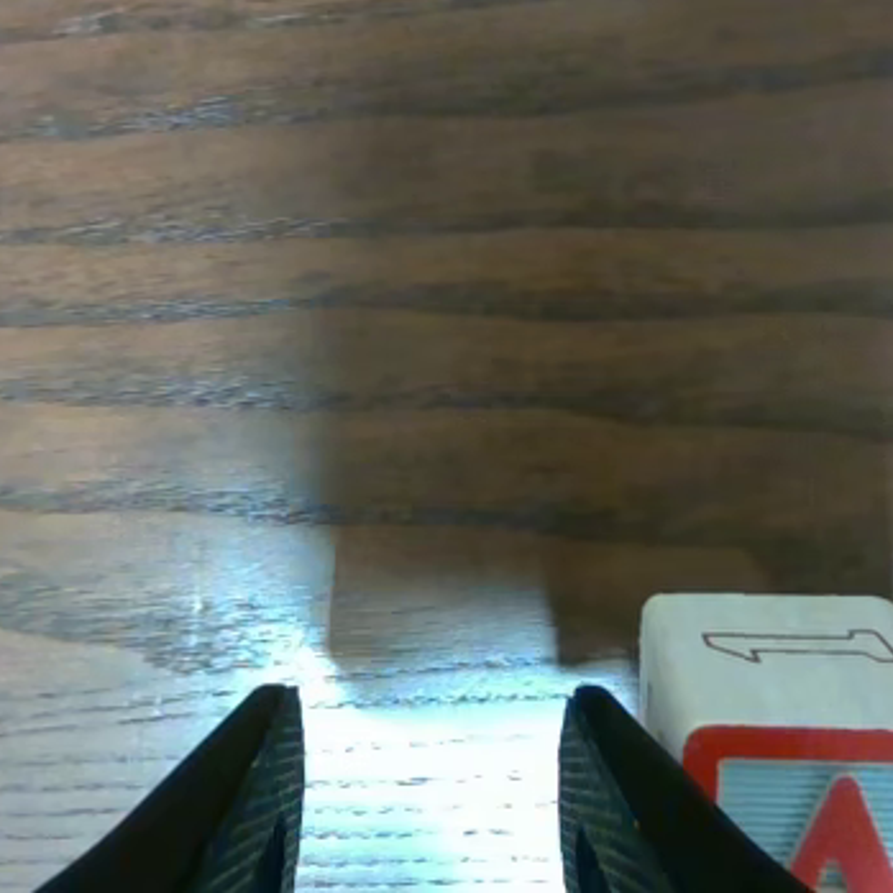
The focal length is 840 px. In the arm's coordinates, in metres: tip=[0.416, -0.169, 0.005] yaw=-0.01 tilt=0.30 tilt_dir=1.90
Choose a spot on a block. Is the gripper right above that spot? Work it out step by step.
Block: at (832, 766)
Going straight down, the gripper lands at: (426, 675)
Offset right in the picture ~ 0.040 m
Offset up in the picture ~ 0.006 m (measured parallel to the ground, though from here the point appears below the landing spot)
Picture right, in the arm's axes = (cos(yaw), sin(yaw)) = (cos(-0.01), sin(-0.01)) = (1.000, -0.010)
Picture up, in the arm's axes = (-sin(yaw), cos(yaw)) = (0.010, 1.000)
Move = offset right * picture right + offset up * picture up = 0.040 * (1.000, -0.010) + 0.006 * (0.010, 1.000) = (0.040, 0.006) m
Goal = tip + move = (0.416, -0.169) + (0.040, 0.006) = (0.456, -0.163) m
Length of the move = sqrt(0.040**2 + 0.006**2) = 0.040 m
Lined up (within 0.02 m)? 0.040 >= 0.02, so no
